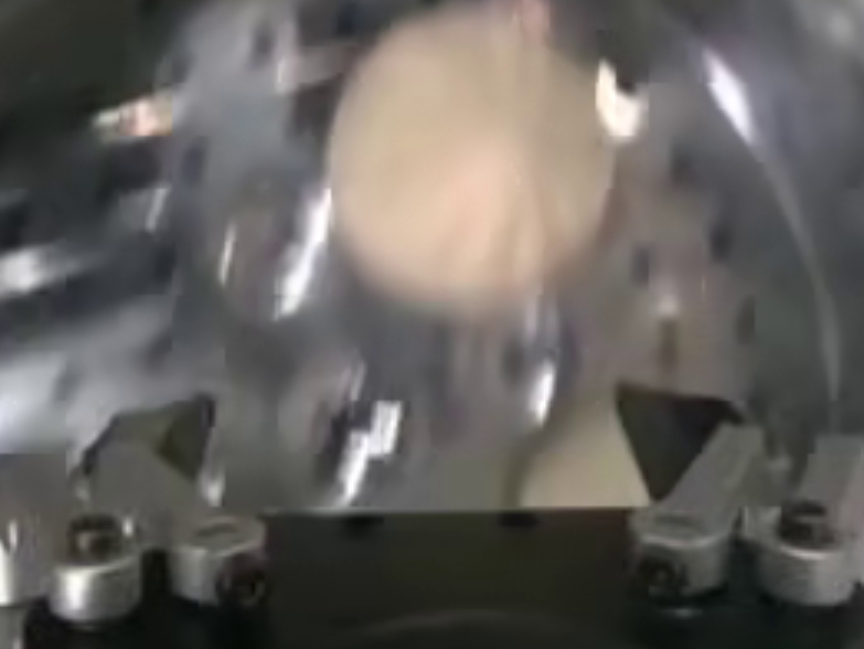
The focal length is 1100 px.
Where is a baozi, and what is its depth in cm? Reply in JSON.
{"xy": [461, 163], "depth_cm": 26.6}
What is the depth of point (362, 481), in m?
0.286
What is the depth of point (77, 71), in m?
0.290
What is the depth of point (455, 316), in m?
0.285
